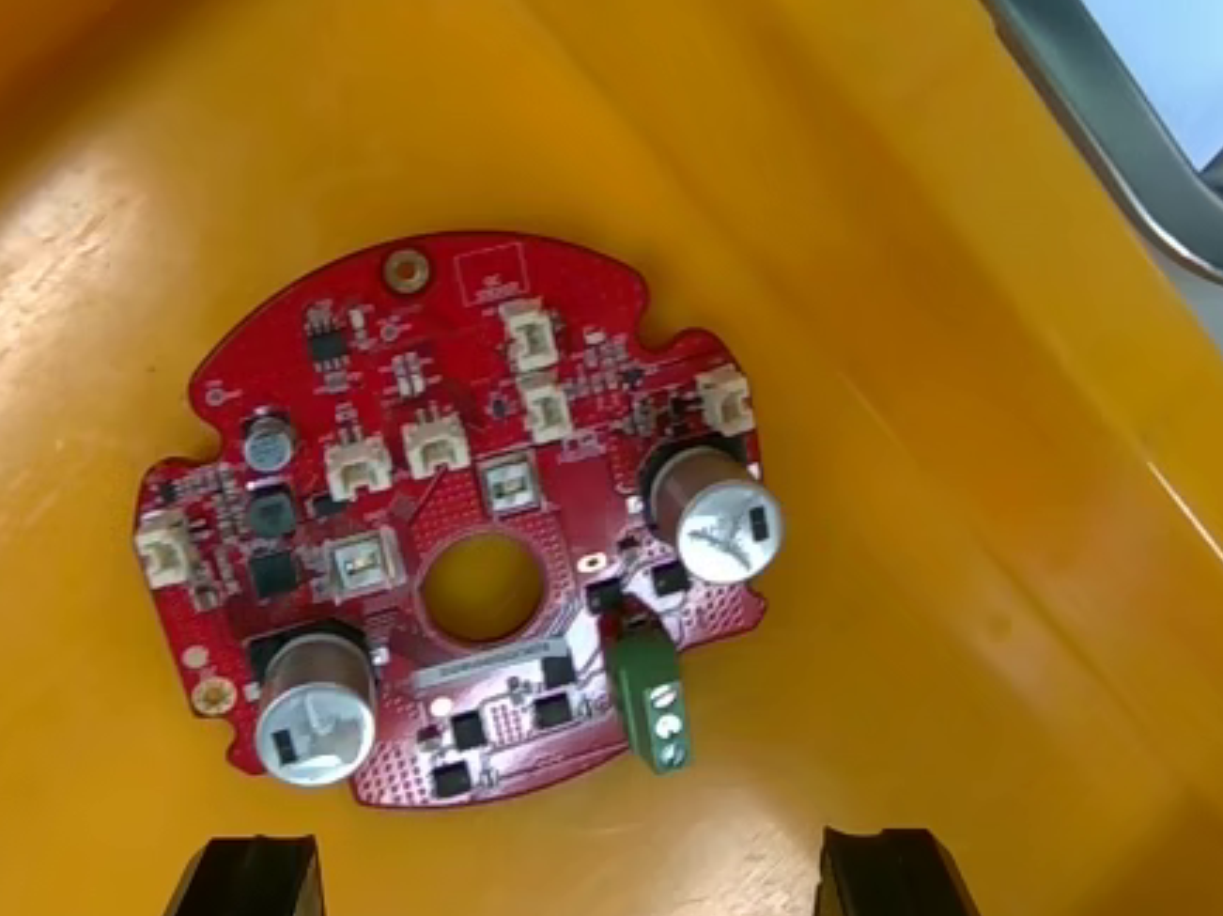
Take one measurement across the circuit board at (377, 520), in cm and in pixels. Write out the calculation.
Real size ≈ 7.3 cm
Endpoints: (136, 526), (649, 515)
Size in pixels = √((649 - 136)² + (526 - 515)²) = 513 px
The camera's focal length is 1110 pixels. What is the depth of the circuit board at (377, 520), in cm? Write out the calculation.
Depth = focal length · real size / size in pixels = 1110 · 7.3 / 513 = 15.8 cm
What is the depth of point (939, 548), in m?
0.189
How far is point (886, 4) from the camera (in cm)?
11.1
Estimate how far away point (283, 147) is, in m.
0.162
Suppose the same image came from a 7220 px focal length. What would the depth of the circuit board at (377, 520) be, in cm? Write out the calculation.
Depth = focal length · real size / size in pixels = 7220 · 7.3 / 513 = 102.7 cm
